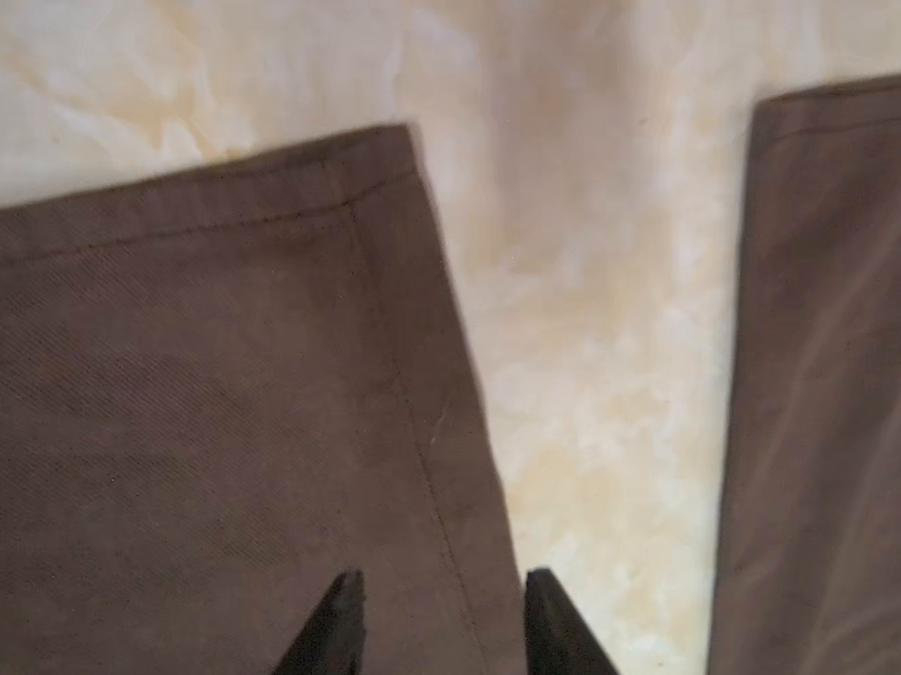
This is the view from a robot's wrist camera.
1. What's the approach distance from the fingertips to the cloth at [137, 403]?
5.3 centimetres
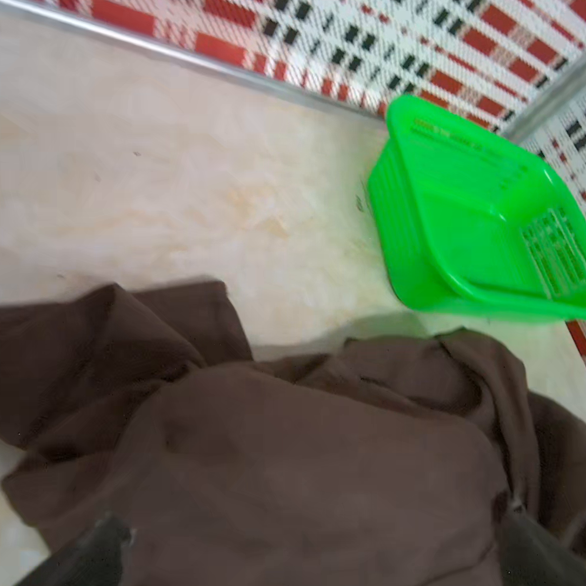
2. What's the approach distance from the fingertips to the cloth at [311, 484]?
10.6 centimetres
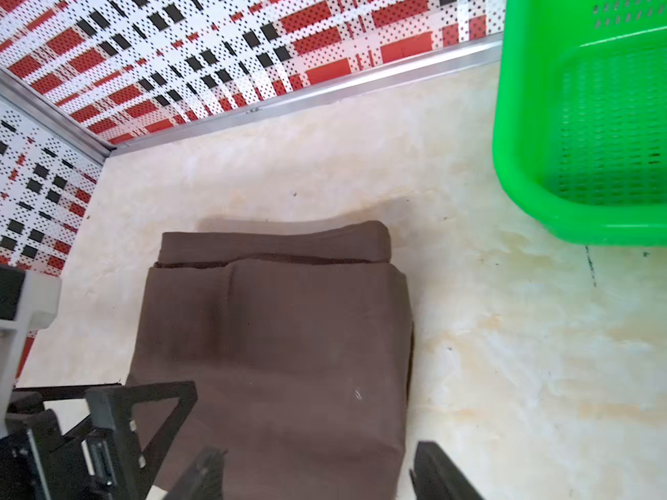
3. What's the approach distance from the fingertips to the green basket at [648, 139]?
25.0 centimetres
